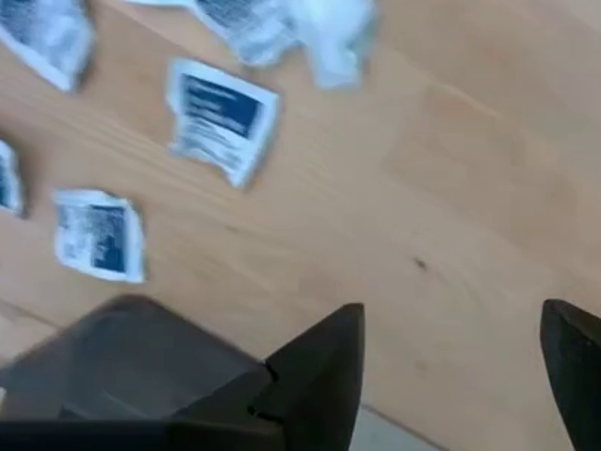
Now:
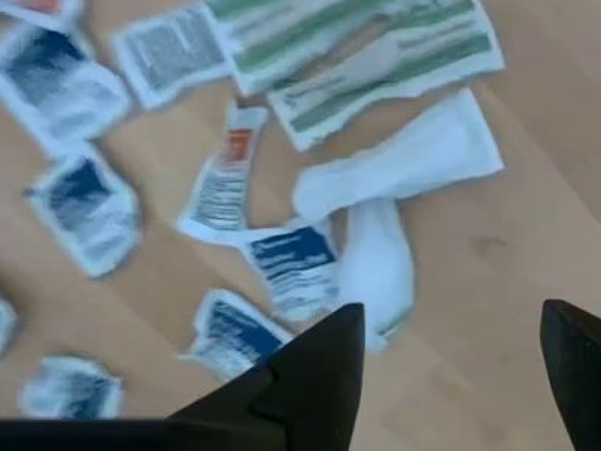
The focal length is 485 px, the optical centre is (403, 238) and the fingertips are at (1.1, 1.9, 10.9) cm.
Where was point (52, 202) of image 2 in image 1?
[3, 16]
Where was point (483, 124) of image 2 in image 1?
out of view
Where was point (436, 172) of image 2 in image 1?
out of view
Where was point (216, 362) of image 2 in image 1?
[207, 150]
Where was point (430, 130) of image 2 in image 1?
out of view
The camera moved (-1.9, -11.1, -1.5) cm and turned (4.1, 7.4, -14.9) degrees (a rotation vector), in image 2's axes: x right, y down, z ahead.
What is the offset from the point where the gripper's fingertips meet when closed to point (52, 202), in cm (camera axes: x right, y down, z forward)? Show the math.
In image 1: (3, 16)
Lens distortion: small
Corrected for the turn = (3, 16) rotated by (-4.1, -7.4, 14.9) degrees = (-19, -76)
Shift in y = -76 − 202 = -278 px
Pixels from centre = -76 − 238 = -314 px
Depth = (focal length × move down − pixels from centre × move ahead) ÷ shift = (485 × (-11.1) − (-314) × (-1.5)) ÷ (-278) = (-5383.5 − 471) ÷ (-278) = -5854.5 ÷ (-278) = 21.1 cm
Right of the camera ≈ -15.5 cm
Down from the camera ≈ -1.6 cm
From the fingertips = (right, down, depth) − fingertips = (-15.5, -1.6, 21.1) − (1.1, 1.9, 10.9) = (-16.6, -3.5, 10.2) cm
Between the fingers? no
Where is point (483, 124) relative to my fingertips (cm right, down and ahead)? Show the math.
In image 1: out of view, so can't triangulate
Depth by eye ≈ 18.4 cm
Right of the camera = (x − centre x) × depth ÷ focal length = (483 − 403) × 18.4 ÷ 485 = 3.0 cm
Down from the camera = (y − centre y) × depth ÷ focal length = (124 − 238) × 18.4 ÷ 485 = -4.3 cm
From the fingertips = (right, down, depth) − fingertips = (3.0, -4.3, 18.4) − (1.1, 1.9, 10.9) = (1.9, -6.2, 7.5) cm
Between the fingers? no
